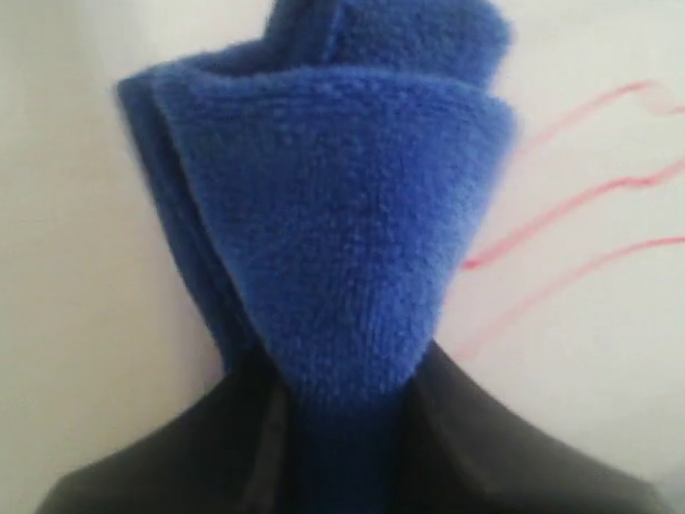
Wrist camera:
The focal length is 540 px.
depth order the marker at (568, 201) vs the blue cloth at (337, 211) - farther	marker
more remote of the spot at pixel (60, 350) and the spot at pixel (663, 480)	spot at pixel (663, 480)
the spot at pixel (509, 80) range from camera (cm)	15.6
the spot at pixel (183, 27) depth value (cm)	14.7
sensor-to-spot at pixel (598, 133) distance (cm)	16.1
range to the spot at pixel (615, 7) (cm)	15.5
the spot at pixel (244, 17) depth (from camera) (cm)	14.7
